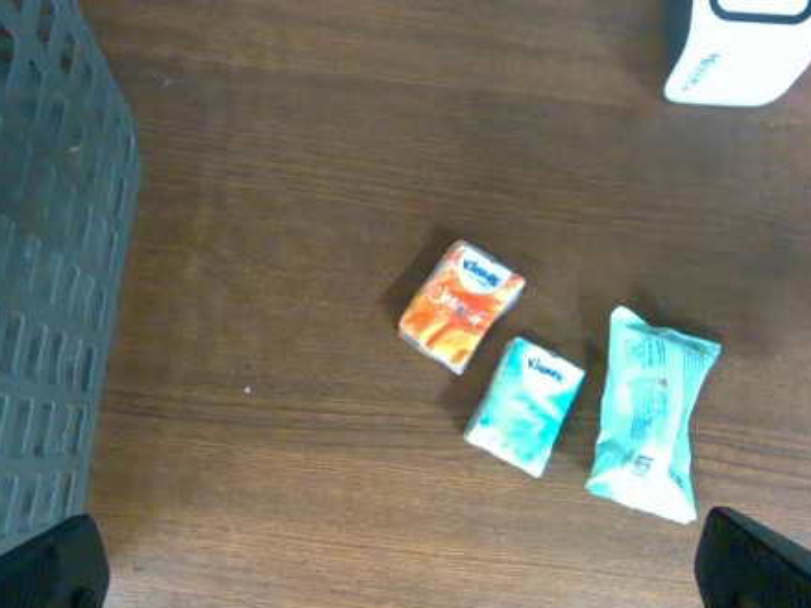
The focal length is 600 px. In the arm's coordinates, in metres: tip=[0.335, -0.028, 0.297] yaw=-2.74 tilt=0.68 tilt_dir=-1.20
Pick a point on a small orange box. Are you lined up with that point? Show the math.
Small orange box: pixel (468, 294)
Going straight down, the gripper lands at: (392, 489)
Gap right in the image ~ 0.049 m
Gap up in the image ~ 0.125 m
Image right, in the arm's axes = (cos(yaw), sin(yaw)) = (cos(-2.74), sin(-2.74)) = (-0.920, -0.391)
Image up, in the arm's axes = (-sin(yaw), cos(yaw)) = (0.391, -0.920)
Move = gap right * image right + gap up * image up = 0.049 * (-0.920, -0.391) + 0.125 * (0.391, -0.920) = (0.004, -0.134) m
Goal = tip + move = (0.335, -0.028) + (0.004, -0.134) = (0.339, -0.162) m
Distance to move = sqrt(0.004**2 + (-0.134)**2) = 0.134 m
Lined up (within 0.02 m)? 0.134 >= 0.02, so no
